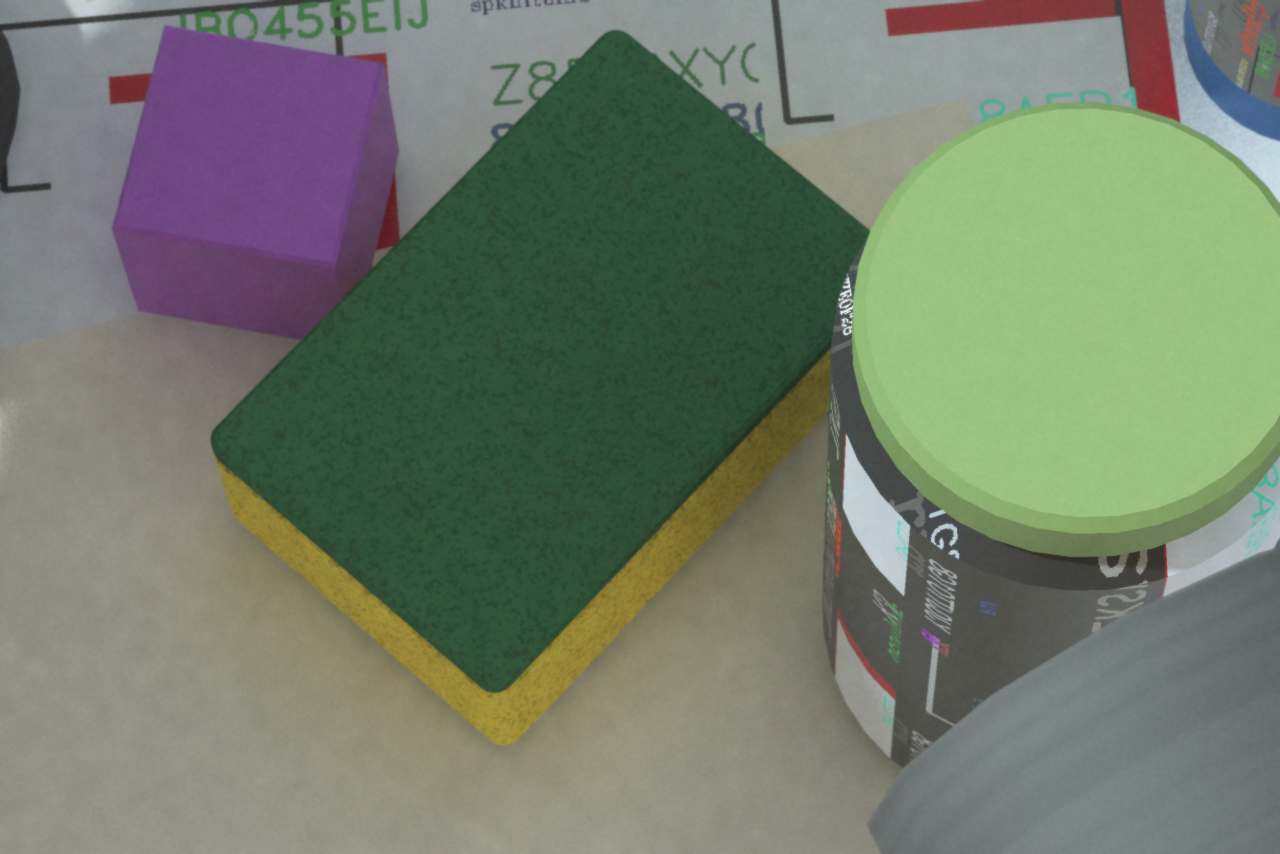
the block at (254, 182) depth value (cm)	88.4
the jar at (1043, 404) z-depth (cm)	74.5
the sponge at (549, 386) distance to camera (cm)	87.1
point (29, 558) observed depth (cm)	90.4
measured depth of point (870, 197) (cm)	92.5
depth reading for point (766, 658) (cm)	89.3
